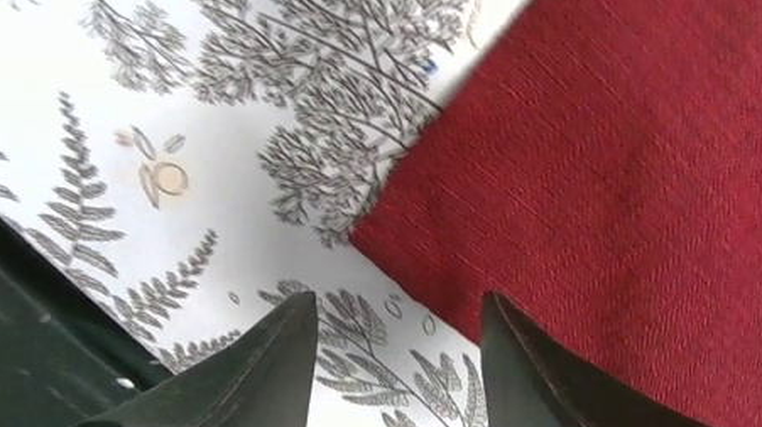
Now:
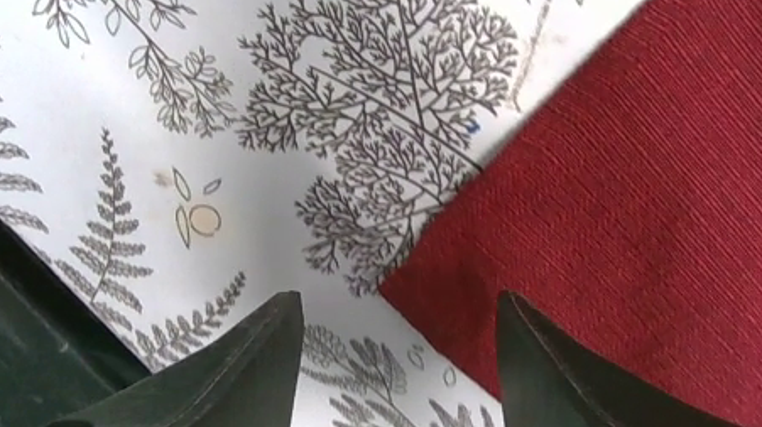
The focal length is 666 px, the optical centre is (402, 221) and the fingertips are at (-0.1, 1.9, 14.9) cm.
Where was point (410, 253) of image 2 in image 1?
[378, 201]
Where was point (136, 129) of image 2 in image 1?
[93, 89]
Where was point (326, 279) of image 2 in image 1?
[297, 232]
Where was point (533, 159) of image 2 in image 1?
[492, 95]
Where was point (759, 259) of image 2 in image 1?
[730, 183]
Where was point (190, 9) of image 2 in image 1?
out of view
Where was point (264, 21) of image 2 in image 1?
out of view
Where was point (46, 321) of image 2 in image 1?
[25, 292]
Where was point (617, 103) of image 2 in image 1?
[573, 32]
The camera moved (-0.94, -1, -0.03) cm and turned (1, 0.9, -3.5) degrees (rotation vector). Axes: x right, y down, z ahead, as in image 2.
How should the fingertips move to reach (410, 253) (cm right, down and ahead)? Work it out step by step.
In image 1: (378, 201)
Lens distortion: small
Corrected for the turn = (378, 201) rotated by (-1, -0.9, 3.5) degrees = (368, 211)
Shift in x = 368 - 410 = -42 px
Pixels from centre = 368 - 402 = -34 px
Depth = (focal length × move right - pixels from centre × move ahead) / shift = (666 × (-0.94) - (-34) × (-0.03)) / (-42) = (-626.04 - 1.02) / (-42) = -627.06 / (-42) = 14.9 cm
Right of the camera = (x - centre x) × depth / focal length = (410 - 402) × 14.9 / 666 = 0.2 cm
Down from the camera = (y - centre y) × depth / focal length = (253 - 221) × 14.9 / 666 = 0.7 cm
Offset = (right, down, depth) - fingertips = (0.2, 0.7, 14.9) - (-0.1, 1.9, 14.9) = (0.3, -1.2, 0.0) cm
Would the fingertips close on that exact spot? maybe
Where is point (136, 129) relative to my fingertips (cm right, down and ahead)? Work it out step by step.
In image 1: (93, 89)
Lens distortion: small
Corrected for the turn = (93, 89) rotated by (-1, -0.9, 3.5) degrees = (90, 81)
Shift in y = 81 - 129 = -48 px
Pixels from centre = 81 - 221 = -140 px
Depth = (focal length × move down - pixels from centre × move ahead) / shift = (666 × (-1) - (-140) × (-0.03)) / (-48) = (-666 - 4.2) / (-48) = -670.2 / (-48) = 14.0 cm
Right of the camera = (x - centre x) × depth / focal length = (136 - 402) × 14.0 / 666 = -5.6 cm
Down from the camera = (y - centre y) × depth / focal length = (129 - 221) × 14.0 / 666 = -1.9 cm
Offset = (right, down, depth) - fingertips = (-5.6, -1.9, 14.0) - (-0.1, 1.9, 14.9) = (-5.5, -3.8, -0.9) cm
Would the fingertips close on that exact spot? no
